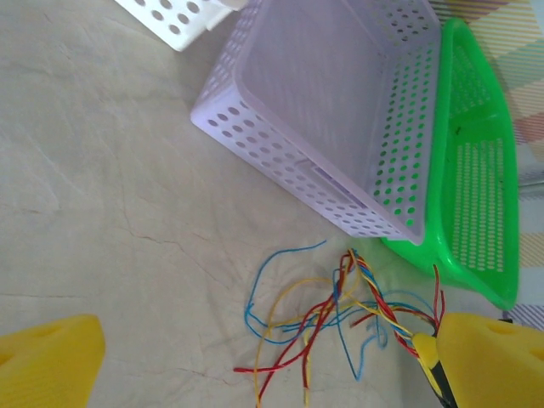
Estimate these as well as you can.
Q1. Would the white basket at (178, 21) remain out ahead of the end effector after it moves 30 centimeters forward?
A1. No

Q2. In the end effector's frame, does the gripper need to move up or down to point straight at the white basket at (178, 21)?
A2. Up

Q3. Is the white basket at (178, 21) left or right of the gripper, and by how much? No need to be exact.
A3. 6 centimeters to the left

